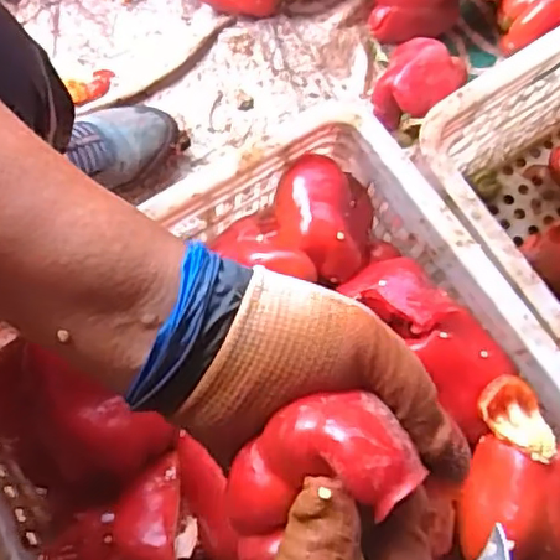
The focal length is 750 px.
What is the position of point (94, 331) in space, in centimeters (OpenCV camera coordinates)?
(-7.3, 2.0, 29.3)

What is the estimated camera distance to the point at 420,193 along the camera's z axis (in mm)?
516

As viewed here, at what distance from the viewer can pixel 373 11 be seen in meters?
0.823

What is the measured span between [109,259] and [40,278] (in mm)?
27

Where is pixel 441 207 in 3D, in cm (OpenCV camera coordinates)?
(11.0, -5.1, 51.3)

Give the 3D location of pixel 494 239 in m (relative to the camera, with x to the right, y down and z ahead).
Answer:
(0.142, -0.028, 0.503)

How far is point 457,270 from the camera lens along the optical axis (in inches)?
20.35

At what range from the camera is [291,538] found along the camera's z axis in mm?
270

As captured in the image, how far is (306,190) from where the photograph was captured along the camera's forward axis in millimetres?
510

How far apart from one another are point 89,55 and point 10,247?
0.622 m

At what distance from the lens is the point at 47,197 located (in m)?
0.279

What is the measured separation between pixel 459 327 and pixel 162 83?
1.593 ft

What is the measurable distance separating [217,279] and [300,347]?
0.042 meters

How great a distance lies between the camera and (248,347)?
29.3cm

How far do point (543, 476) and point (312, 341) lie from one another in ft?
0.791

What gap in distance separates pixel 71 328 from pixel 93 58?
62.3 centimetres

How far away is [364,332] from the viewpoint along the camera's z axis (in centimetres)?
30.0

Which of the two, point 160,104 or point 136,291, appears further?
point 160,104

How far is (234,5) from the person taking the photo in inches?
31.90
